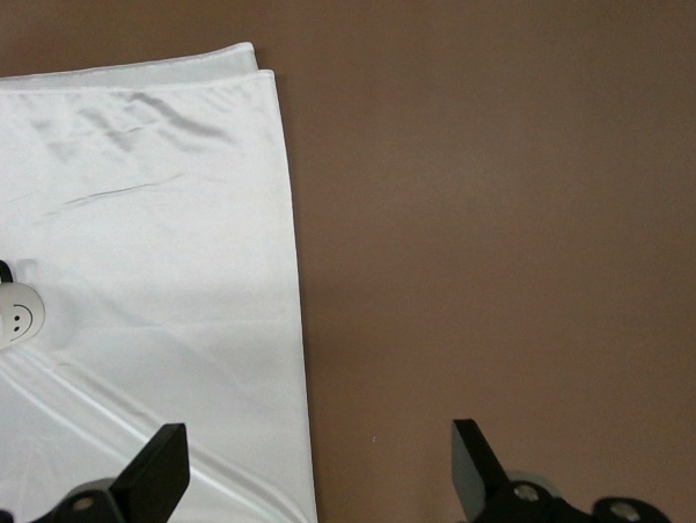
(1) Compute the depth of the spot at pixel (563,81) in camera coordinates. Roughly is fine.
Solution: about 59cm
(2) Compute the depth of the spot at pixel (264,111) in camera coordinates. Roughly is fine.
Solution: about 61cm
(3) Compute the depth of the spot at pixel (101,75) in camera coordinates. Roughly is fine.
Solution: about 62cm
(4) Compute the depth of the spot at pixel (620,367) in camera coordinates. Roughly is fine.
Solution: about 63cm
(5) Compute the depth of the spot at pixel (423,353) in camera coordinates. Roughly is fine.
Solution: about 64cm
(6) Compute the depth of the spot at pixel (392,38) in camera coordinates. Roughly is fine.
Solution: about 60cm
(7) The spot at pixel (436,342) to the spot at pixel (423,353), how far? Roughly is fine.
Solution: about 2cm
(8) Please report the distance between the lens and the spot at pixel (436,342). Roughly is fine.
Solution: about 63cm
